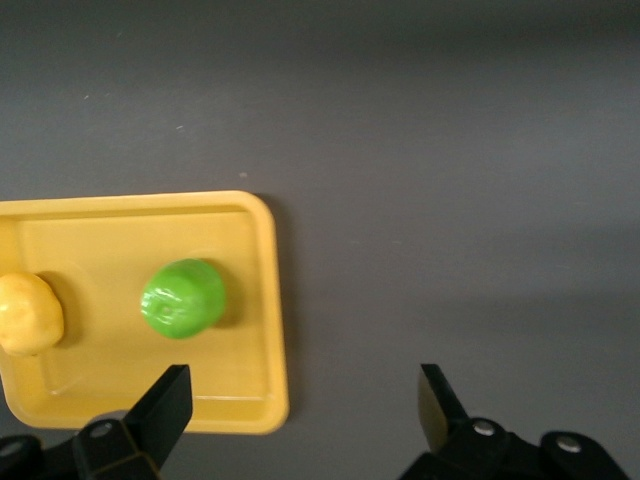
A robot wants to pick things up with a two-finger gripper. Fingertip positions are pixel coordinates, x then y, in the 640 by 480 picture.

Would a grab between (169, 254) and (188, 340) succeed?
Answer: Yes

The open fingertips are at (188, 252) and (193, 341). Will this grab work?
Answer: Yes

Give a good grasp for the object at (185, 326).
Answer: [[157, 260], [214, 334]]

